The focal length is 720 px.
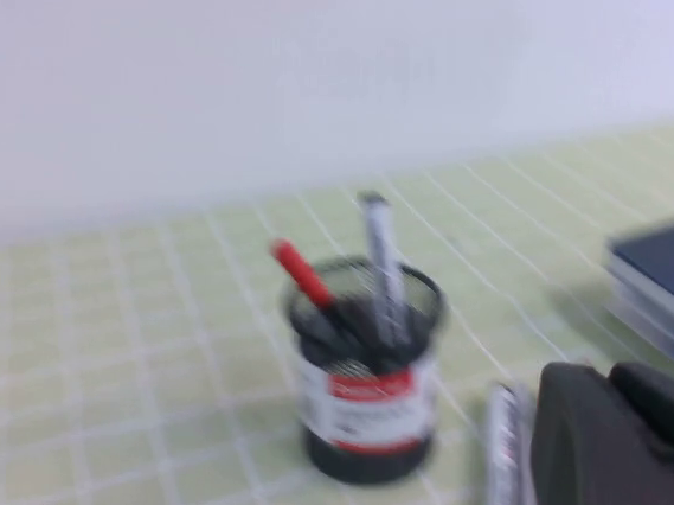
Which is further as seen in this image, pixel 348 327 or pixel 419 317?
pixel 348 327

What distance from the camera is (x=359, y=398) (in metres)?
0.384

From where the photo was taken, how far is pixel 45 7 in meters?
0.603

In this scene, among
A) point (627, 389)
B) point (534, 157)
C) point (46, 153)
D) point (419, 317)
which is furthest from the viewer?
point (534, 157)

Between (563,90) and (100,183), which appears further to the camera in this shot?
(563,90)

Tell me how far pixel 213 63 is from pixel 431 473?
1.410 ft

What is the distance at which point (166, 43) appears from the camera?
649 millimetres

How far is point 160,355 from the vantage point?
52.7cm

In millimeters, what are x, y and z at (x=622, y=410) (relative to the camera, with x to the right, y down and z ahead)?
(37, 21, 95)

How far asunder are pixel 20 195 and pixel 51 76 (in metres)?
0.118

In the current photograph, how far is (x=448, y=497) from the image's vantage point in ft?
1.345

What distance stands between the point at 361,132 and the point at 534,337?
316 mm

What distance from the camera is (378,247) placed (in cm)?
41.6

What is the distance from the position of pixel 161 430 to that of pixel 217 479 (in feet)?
0.193

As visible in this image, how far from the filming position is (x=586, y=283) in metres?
0.593

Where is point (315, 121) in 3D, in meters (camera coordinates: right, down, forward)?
(-0.022, -0.134, 0.734)

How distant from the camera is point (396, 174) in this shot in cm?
78.1

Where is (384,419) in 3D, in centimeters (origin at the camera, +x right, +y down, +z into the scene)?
(2.6, 9.1, 39.1)

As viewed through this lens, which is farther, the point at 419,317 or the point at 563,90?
the point at 563,90

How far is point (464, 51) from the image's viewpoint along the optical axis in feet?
2.470

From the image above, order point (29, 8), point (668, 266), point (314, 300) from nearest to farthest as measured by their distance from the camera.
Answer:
1. point (314, 300)
2. point (668, 266)
3. point (29, 8)

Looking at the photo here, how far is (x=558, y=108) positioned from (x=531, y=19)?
0.113 meters

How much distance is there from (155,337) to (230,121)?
0.253 meters
